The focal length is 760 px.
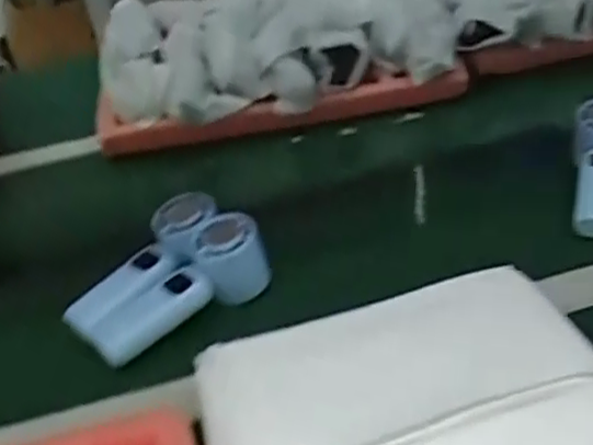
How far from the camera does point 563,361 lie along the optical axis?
0.483 m

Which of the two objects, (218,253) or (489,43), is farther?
(489,43)

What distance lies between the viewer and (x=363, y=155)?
858 millimetres

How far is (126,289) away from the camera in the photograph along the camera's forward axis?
58.9cm

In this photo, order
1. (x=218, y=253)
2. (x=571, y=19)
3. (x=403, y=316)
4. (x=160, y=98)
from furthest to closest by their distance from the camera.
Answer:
(x=571, y=19)
(x=160, y=98)
(x=218, y=253)
(x=403, y=316)

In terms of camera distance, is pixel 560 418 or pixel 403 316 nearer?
pixel 560 418

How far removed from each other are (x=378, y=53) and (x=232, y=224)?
1.190ft

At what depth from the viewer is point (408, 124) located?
2.829 ft

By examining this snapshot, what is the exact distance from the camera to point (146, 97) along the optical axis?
83.4 cm

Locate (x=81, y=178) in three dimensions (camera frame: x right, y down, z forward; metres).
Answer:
(-0.220, -0.045, 0.767)

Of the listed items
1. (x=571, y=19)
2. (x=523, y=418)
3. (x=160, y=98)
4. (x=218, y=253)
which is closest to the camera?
(x=523, y=418)

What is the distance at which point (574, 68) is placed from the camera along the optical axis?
97.6 cm

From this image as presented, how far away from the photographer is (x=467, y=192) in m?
0.890

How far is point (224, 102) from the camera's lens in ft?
2.694

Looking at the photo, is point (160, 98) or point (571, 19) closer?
point (160, 98)

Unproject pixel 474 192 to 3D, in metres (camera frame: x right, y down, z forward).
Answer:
(0.208, -0.035, 0.891)

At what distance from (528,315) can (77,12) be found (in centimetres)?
200.8

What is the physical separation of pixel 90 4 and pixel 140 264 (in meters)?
1.718

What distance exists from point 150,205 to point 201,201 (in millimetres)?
130

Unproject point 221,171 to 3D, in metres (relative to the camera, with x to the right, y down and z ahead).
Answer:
(-0.087, -0.059, 0.877)

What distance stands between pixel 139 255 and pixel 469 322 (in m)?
0.279

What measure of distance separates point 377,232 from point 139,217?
0.329 meters

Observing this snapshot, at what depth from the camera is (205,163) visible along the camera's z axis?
2.765 ft
